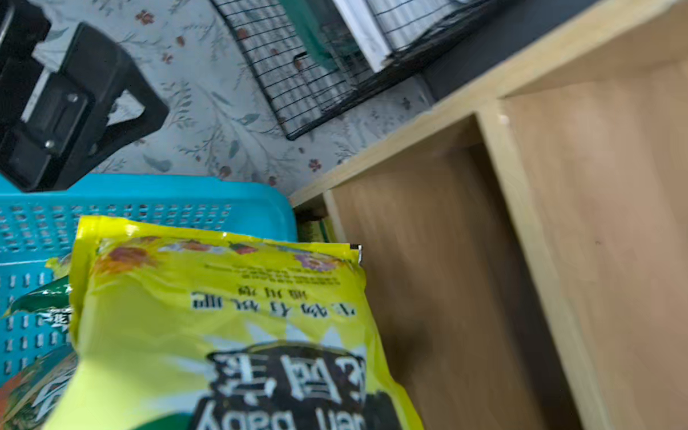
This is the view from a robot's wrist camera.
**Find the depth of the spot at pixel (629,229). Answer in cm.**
Estimated at 19.3 centimetres.

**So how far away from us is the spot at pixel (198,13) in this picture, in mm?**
434 millimetres or so.

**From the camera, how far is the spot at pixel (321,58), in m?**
About 0.387 metres.

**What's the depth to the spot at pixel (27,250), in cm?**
Close to 30.7 centimetres.

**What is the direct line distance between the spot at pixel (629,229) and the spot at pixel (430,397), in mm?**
Approximately 177 millimetres.

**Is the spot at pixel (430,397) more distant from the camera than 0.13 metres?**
Yep.

